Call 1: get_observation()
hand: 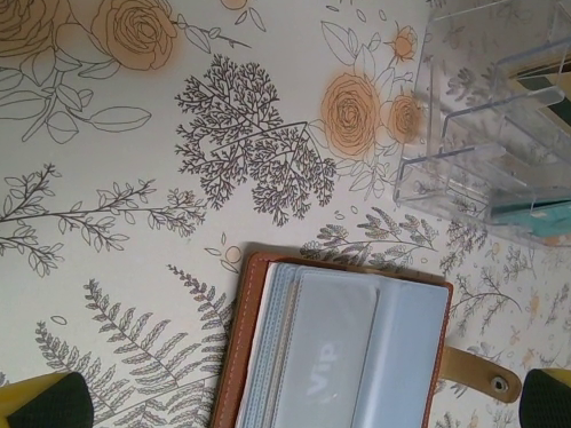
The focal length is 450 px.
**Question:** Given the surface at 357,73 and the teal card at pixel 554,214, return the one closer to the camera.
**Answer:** the surface at 357,73

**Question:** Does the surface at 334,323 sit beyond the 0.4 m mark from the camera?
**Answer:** no

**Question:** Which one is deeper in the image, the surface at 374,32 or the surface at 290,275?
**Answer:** the surface at 374,32

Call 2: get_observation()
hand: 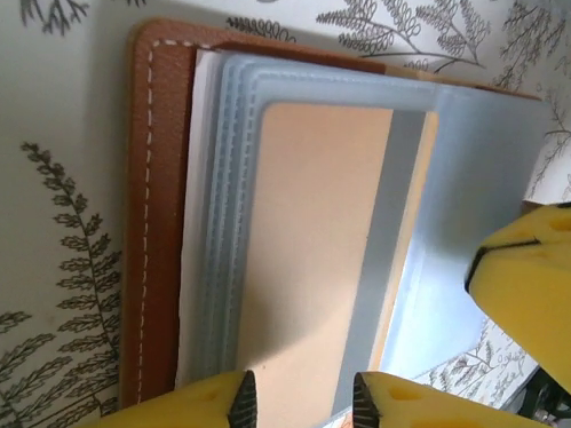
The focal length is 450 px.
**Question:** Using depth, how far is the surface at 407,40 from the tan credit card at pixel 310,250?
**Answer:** 0.059 m

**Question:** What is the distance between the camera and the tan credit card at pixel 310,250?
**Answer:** 0.096 m

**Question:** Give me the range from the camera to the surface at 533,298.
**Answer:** 0.107 m

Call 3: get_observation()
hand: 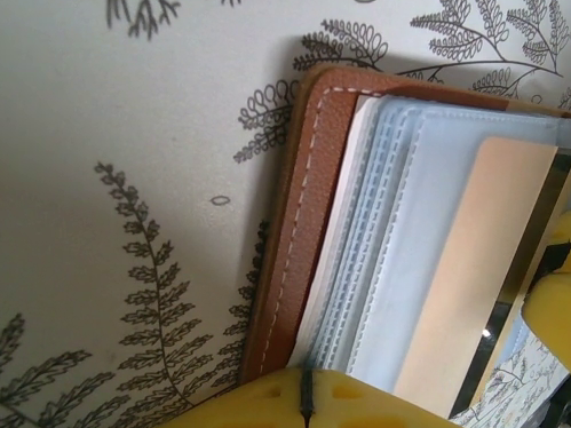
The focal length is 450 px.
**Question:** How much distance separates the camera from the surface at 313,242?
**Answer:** 0.076 m

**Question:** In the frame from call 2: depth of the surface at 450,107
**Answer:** 0.115 m

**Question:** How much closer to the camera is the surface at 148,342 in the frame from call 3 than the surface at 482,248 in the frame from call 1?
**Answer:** 0.239 m

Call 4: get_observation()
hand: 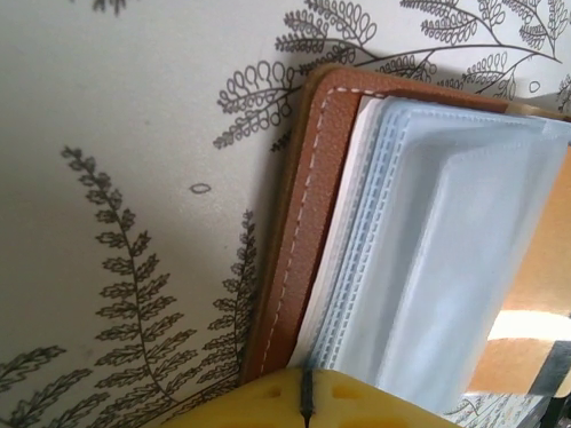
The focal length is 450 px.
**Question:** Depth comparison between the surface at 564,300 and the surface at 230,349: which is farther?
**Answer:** the surface at 564,300

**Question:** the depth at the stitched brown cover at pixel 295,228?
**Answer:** 0.074 m

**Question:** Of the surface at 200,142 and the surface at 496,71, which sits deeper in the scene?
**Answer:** the surface at 496,71

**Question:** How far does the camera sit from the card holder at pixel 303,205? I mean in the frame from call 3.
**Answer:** 0.072 m

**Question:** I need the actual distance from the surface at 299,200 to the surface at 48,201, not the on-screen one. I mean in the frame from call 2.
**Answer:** 0.044 m

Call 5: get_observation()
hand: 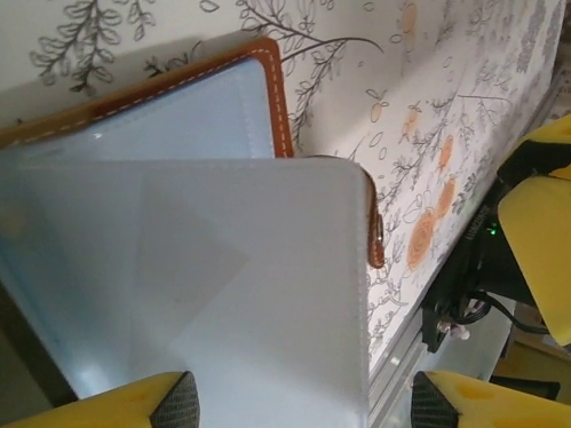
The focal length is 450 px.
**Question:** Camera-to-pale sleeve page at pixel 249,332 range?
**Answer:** 0.086 m

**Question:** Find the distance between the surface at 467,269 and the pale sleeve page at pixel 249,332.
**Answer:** 0.331 m

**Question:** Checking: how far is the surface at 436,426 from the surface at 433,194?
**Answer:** 0.216 m

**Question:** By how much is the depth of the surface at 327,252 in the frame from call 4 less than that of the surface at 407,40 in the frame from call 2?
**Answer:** 0.032 m

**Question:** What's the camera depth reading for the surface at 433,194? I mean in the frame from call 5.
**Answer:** 0.277 m

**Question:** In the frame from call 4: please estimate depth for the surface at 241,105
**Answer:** 0.064 m

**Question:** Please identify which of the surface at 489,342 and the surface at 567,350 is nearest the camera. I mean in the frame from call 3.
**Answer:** the surface at 567,350

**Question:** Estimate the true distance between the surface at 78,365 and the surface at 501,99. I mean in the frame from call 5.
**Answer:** 0.355 m

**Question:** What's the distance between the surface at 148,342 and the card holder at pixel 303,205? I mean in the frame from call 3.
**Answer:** 0.032 m

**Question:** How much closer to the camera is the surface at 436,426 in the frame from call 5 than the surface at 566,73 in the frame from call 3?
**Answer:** 0.052 m

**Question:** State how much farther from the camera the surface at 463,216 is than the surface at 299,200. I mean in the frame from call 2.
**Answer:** 0.053 m

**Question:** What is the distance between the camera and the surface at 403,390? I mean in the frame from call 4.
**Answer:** 0.112 m

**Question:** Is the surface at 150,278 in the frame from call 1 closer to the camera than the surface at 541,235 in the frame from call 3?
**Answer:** no

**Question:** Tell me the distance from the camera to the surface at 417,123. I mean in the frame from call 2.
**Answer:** 0.107 m

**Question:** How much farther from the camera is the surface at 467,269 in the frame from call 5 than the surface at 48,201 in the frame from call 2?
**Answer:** 0.305 m

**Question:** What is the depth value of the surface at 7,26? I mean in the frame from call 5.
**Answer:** 0.076 m

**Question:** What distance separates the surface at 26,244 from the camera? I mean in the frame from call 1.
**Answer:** 0.140 m

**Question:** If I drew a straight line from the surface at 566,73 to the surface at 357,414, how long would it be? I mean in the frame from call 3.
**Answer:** 0.118 m

